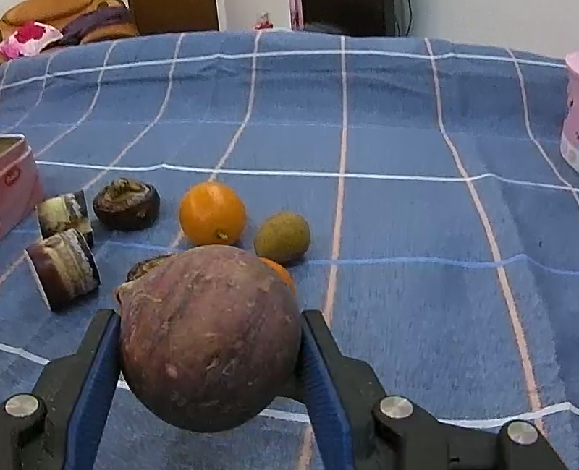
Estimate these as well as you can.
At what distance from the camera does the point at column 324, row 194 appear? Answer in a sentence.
The point at column 324, row 194 sits 0.28 m from the camera.
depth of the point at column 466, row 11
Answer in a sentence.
In camera coordinates, the point at column 466, row 11 has a depth of 1.25 m.
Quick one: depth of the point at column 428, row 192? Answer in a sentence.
The z-distance from the camera to the point at column 428, row 192 is 0.28 m.
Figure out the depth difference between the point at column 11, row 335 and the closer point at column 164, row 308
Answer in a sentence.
The depth of the point at column 11, row 335 minus the depth of the point at column 164, row 308 comes out to 0.08 m.
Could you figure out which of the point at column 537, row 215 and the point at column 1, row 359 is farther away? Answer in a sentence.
Between the point at column 537, row 215 and the point at column 1, row 359, the greater distance from the camera belongs to the point at column 537, row 215.
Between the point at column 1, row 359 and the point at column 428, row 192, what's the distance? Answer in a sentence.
The distance separating the point at column 1, row 359 and the point at column 428, row 192 is roughly 0.26 m.
